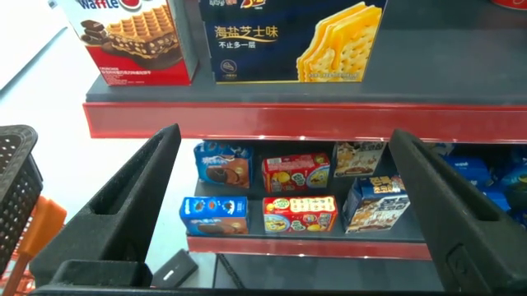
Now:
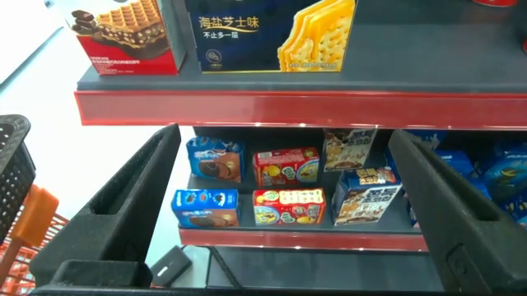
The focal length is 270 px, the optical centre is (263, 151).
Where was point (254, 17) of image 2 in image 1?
[274, 27]
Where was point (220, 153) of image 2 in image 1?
[228, 159]
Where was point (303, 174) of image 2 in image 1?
[313, 180]
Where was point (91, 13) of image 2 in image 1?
[101, 23]
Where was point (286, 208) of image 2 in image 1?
[297, 216]
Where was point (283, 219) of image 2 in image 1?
[293, 227]
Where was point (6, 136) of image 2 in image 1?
[12, 147]
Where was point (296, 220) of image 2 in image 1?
[307, 228]
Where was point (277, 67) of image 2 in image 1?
[295, 78]
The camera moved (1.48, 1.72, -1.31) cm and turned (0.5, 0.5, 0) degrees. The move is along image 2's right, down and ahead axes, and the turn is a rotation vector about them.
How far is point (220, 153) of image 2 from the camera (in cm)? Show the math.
Match in image 1: (228, 159)
Lens distortion: small
With the camera's turn undone = (228, 159) rotated by (-0.5, -0.5, 0) degrees = (226, 161)
Parallax in y = 161 - 153 = 8 px, too small to triangulate
Estimated depth ~ 58.5 cm
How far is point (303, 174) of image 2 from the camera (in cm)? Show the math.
Match in image 1: (313, 180)
Lens distortion: small
With the camera's turn undone = (313, 180) rotated by (-0.5, -0.5, 0) degrees = (311, 182)
Parallax in x = 311 - 303 = 8 px, too small to triangulate
Estimated depth ~ 60.7 cm
